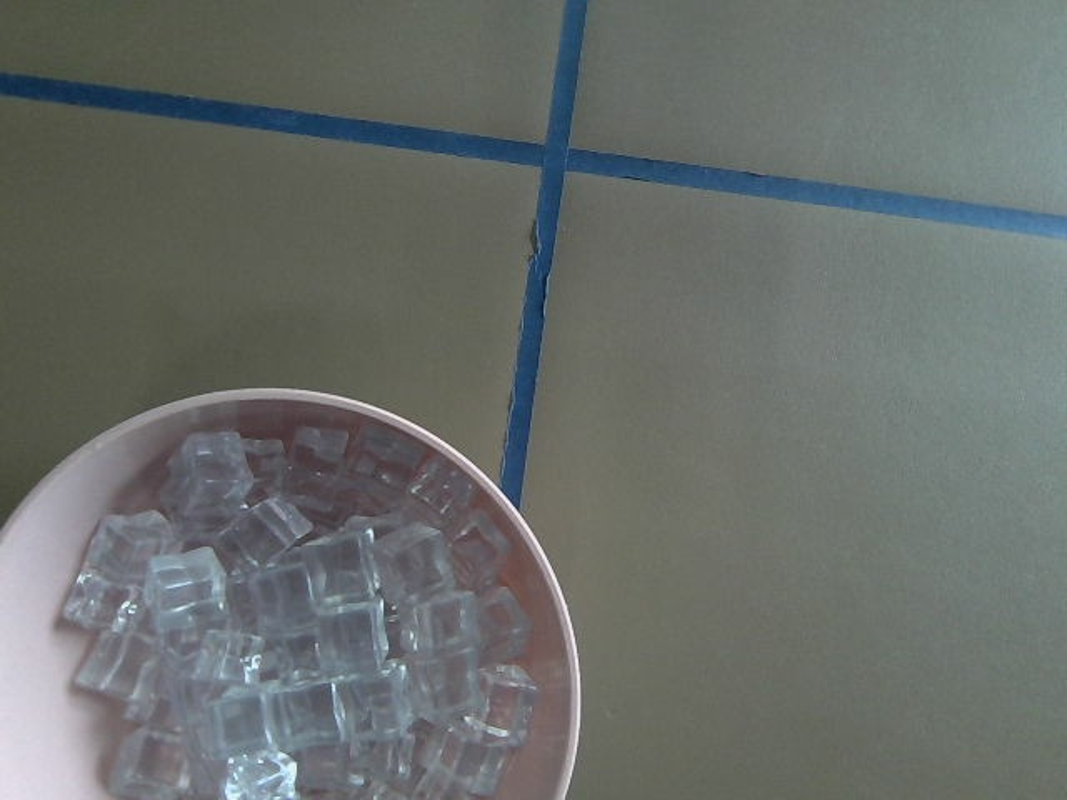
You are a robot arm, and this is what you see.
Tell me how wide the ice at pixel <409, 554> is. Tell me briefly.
I'd put it at 0.026 metres.

